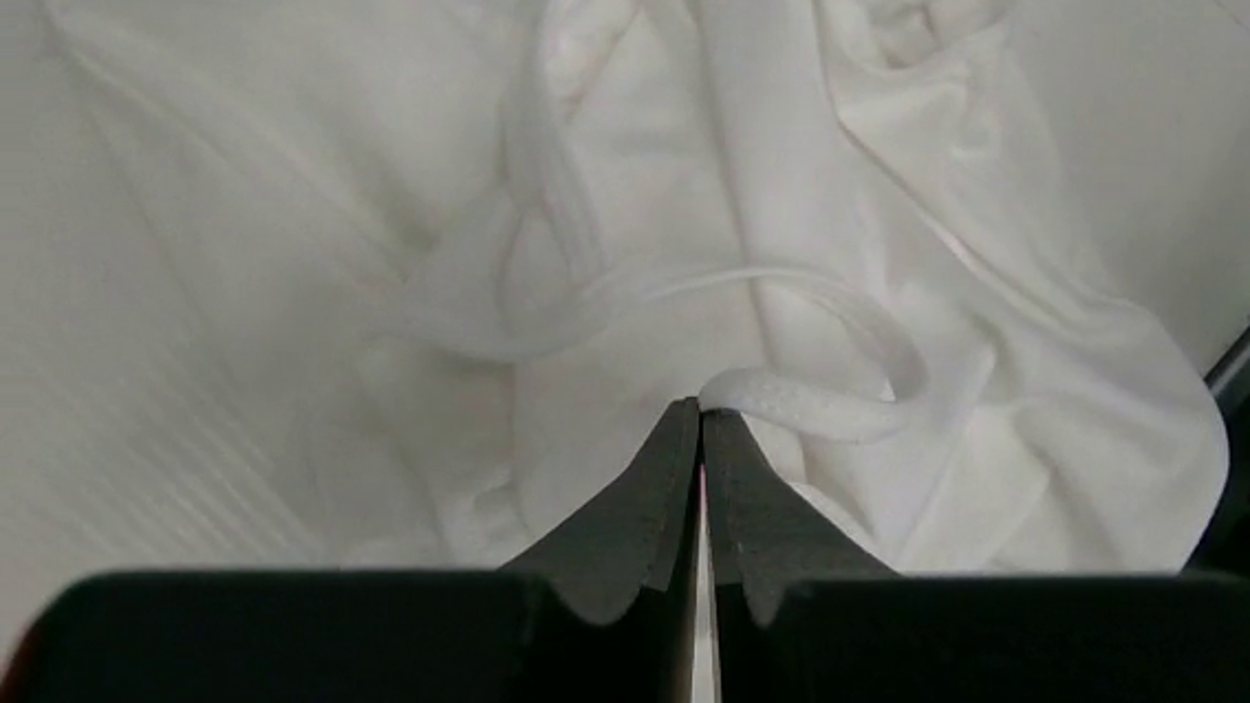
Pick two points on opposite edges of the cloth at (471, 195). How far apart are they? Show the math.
Actual span ≈ 24.7 cm
Endpoints: (18, 218), (1060, 166)
Span in the image = √((1060 - 18)² + (218 - 166)²) = 1043 px
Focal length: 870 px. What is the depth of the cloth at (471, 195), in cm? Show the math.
Depth = focal length · actual span / span in the image = 870 · 24.7 / 1043 = 20.6 cm
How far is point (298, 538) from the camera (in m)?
0.192
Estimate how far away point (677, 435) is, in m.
0.126
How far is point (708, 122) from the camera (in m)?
0.191
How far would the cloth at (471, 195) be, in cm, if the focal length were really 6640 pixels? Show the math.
Depth = focal length · actual span / span in the image = 6640 · 24.7 / 1043 = 157.2 cm
